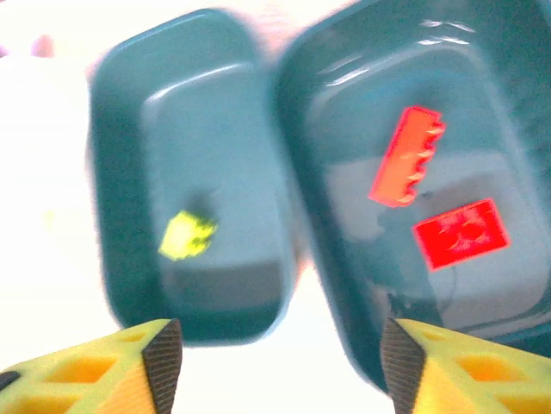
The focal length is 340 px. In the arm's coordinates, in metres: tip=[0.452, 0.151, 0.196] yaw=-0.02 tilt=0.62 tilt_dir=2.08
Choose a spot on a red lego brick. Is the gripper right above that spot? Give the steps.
Red lego brick: at (467, 232)
Where the gripper would land: (358, 269)
Error right in the image ≈ 0.072 m
Error up in the image ≈ 0.027 m
Image right, in the arm's axes = (cos(yaw), sin(yaw)) = (cos(-0.02), sin(-0.02)) = (1.000, -0.020)
Image up, in the arm's axes = (-sin(yaw), cos(yaw)) = (0.020, 1.000)
Move = error right * image right + error up * image up = 0.072 * (1.000, -0.020) + 0.027 * (0.020, 1.000) = (0.073, 0.026) m
New position = tip + move = (0.452, 0.151) + (0.073, 0.026) = (0.525, 0.177) m
Distance to move = sqrt(0.073^2 + 0.026^2) = 0.077 m
Lined up (within 0.02 m)? 0.077 >= 0.02, so no
